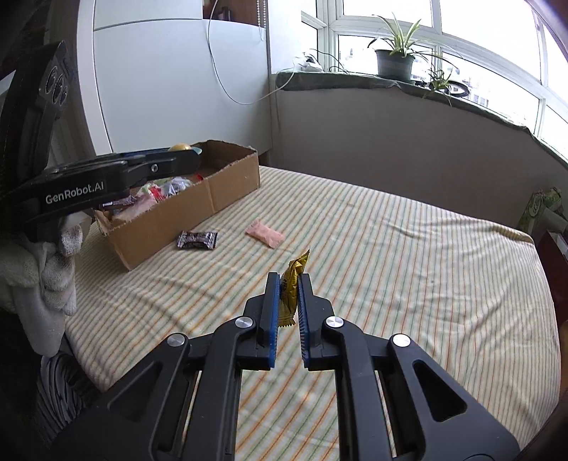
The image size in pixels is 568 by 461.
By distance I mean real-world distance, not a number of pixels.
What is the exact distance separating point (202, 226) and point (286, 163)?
67.9cm

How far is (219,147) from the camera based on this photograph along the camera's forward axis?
15.69 inches

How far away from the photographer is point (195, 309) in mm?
189

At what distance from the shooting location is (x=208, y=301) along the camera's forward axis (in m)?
0.198

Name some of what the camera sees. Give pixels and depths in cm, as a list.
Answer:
- gold-wrapped candy (291,287): 11.5 cm
- cardboard box (227,184): 30.4 cm
- pink packet (265,237): 26.9 cm
- striped bedcover (391,248): 24.5 cm
- dark-wrapped candy (197,240): 25.8 cm

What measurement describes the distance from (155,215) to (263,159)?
740 millimetres

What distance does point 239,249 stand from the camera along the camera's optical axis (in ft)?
0.839

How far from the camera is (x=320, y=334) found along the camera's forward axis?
7.4 centimetres

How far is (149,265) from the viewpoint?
0.755ft

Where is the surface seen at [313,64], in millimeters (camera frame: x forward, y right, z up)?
(872, 143, 798)

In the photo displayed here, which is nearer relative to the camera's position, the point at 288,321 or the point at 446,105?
the point at 288,321

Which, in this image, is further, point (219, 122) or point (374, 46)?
point (374, 46)

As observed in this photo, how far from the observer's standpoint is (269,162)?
0.946 m

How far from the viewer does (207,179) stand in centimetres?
26.9

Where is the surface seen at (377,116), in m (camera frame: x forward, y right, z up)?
(0.610, 0.304, 0.354)

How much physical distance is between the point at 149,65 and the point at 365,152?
708mm

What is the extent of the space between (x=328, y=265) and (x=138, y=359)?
22.1 centimetres

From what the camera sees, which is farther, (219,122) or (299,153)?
(299,153)
